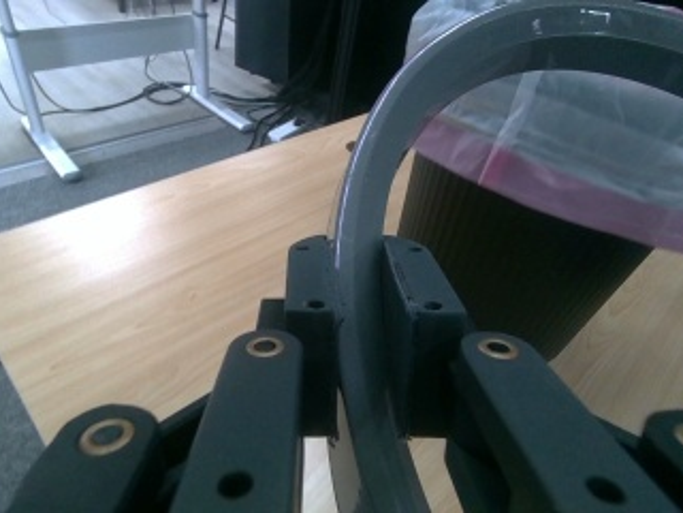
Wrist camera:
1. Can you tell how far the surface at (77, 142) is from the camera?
1772 millimeters
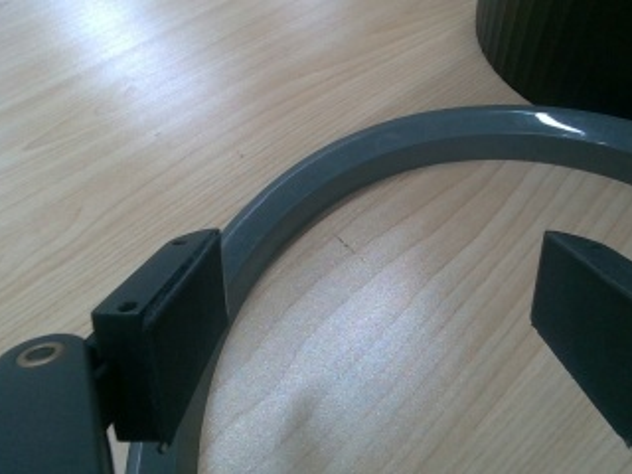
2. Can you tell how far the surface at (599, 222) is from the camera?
171 millimeters
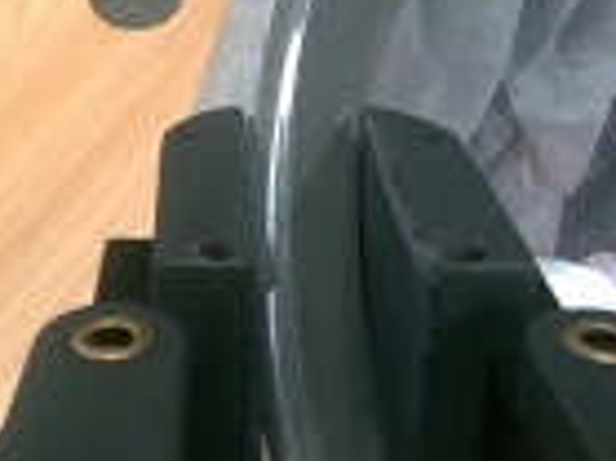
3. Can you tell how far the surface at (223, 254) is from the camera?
82 millimeters
